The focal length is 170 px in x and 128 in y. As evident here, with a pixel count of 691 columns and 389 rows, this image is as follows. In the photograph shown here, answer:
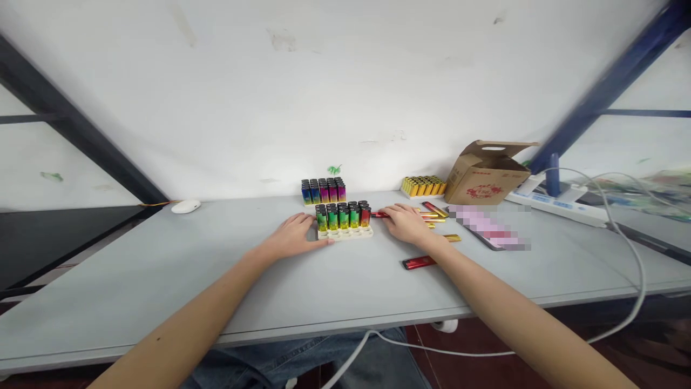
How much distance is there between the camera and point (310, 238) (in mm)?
380

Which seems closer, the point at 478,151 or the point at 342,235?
the point at 342,235

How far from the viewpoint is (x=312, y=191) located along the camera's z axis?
0.449 meters

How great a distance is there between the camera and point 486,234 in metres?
0.370

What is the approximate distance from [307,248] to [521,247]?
42.3cm

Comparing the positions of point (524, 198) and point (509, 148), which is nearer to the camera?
point (509, 148)

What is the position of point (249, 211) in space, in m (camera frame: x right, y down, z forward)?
(-0.271, 0.059, 0.469)

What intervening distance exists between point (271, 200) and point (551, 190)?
0.831 m

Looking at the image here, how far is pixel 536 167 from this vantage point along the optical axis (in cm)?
53.8

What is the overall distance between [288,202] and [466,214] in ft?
1.729

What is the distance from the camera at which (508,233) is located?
0.354 m

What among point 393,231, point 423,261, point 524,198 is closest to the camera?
point 423,261

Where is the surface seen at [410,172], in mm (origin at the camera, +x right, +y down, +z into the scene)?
(191, -91, 535)

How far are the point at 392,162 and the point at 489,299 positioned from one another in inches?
16.46

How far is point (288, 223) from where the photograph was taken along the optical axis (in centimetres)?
34.5

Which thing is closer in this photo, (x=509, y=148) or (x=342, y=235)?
(x=342, y=235)

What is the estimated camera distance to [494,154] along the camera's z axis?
0.439 m

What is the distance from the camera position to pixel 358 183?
1.766 ft

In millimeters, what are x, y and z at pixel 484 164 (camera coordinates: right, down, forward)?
(369, -110, 471)

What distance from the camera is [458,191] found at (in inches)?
18.19

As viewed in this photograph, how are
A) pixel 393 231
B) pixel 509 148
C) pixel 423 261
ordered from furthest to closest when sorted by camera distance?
1. pixel 509 148
2. pixel 393 231
3. pixel 423 261

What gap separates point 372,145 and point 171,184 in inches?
23.45

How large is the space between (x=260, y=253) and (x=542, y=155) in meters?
0.811
